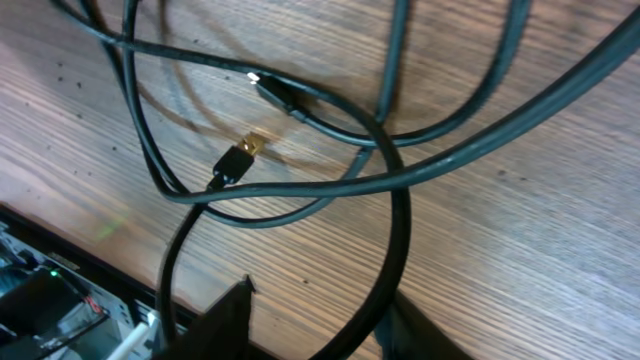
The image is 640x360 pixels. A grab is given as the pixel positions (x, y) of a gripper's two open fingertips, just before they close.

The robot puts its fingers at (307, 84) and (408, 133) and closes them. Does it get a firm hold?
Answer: No

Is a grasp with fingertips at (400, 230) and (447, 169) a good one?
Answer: No

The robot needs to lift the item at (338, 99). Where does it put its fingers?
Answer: [[342, 145], [360, 61]]

